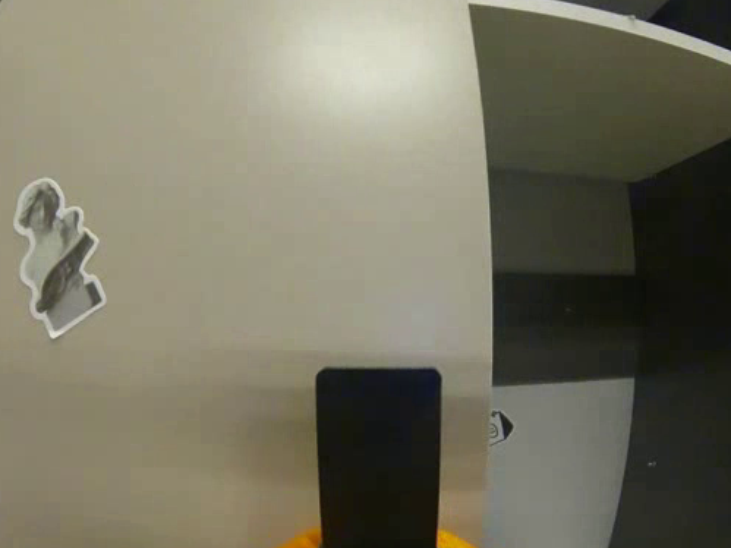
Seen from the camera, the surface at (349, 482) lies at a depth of 110 mm.
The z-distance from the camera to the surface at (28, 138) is 148 mm.
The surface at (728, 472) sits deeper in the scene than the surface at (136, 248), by 115 mm.
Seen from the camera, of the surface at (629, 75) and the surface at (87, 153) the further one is the surface at (629, 75).
